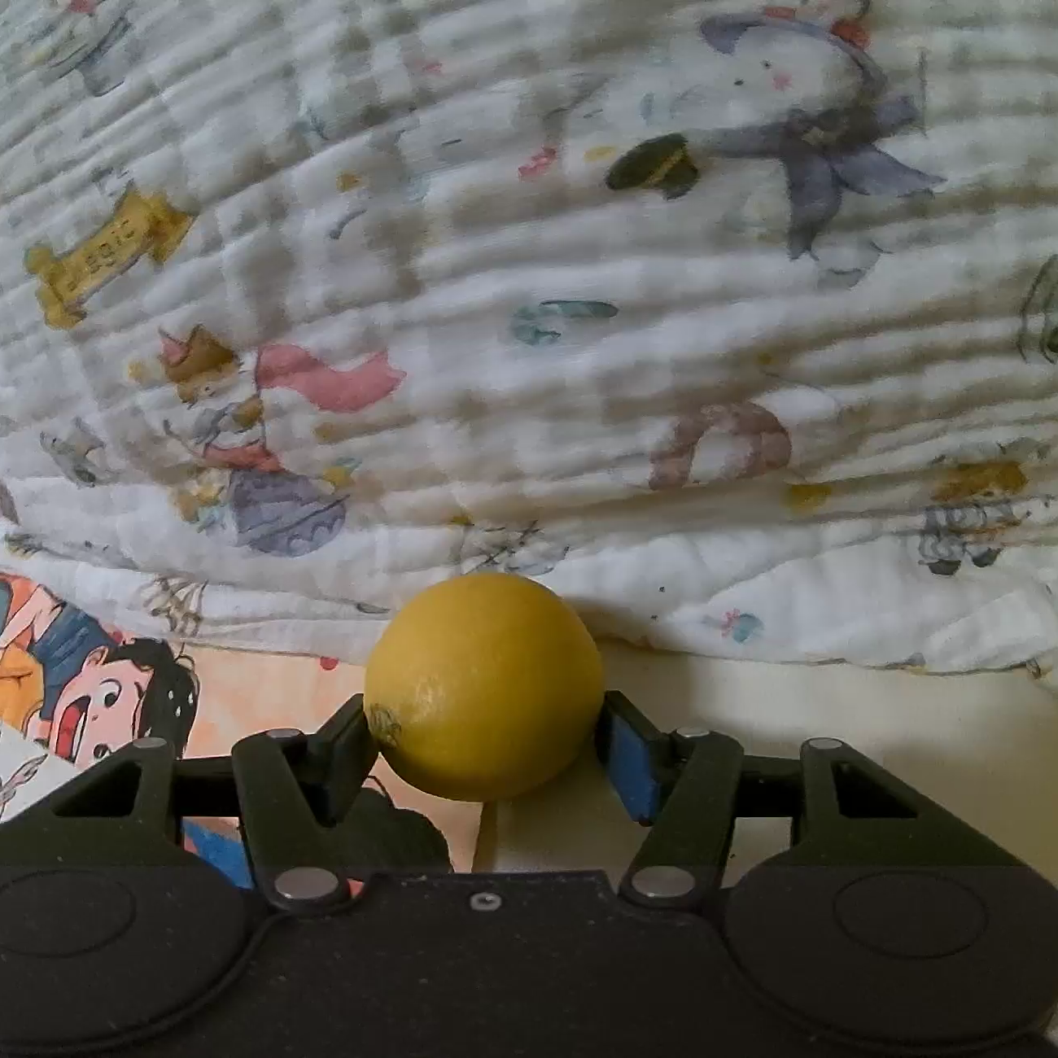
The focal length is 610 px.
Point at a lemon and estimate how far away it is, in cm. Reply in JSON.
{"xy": [481, 696], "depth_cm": 11.6}
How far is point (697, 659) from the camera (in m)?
0.173
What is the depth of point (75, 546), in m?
0.225
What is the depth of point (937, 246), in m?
0.091
